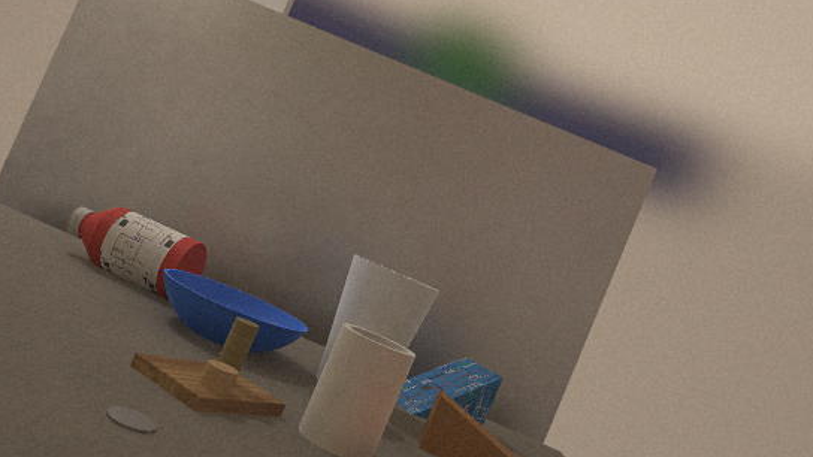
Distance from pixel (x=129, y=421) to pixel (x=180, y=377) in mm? Around 89 mm.
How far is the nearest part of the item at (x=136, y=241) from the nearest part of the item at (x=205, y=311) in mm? Around 12 mm.
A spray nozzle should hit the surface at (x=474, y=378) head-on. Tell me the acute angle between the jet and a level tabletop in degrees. Around 57 deg.
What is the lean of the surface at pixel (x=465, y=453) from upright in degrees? Around 0 deg.
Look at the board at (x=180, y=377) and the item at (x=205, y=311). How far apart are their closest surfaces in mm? Around 75 mm.
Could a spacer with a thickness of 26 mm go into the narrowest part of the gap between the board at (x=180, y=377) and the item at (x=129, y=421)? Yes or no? Yes.
